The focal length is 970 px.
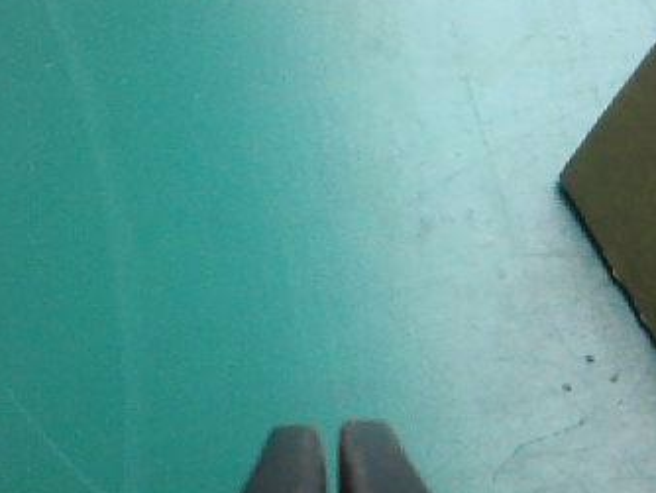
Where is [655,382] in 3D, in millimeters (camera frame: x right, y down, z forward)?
(118, 49, 353)

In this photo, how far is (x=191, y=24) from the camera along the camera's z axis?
0.431m

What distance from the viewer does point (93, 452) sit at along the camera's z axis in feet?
1.232

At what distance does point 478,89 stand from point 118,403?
0.633 ft

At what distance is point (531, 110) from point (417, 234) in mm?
70

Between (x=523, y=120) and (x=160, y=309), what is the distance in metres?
0.165

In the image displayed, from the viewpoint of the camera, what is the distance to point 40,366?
0.390m

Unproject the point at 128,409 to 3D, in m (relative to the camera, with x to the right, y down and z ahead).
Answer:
(-0.078, 0.064, 0.379)

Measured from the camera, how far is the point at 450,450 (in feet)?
1.169

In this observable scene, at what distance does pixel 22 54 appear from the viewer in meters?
0.438

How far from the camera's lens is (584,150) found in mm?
348

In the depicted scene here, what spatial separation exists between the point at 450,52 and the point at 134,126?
13.9 cm

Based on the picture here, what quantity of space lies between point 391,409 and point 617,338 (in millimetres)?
87

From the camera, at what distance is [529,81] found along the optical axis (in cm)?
39.9

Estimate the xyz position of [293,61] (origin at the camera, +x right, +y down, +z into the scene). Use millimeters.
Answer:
(-15, -80, 418)

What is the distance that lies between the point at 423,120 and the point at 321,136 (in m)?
0.043

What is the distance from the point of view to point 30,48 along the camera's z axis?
0.439m

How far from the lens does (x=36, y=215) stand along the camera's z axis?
16.20 inches
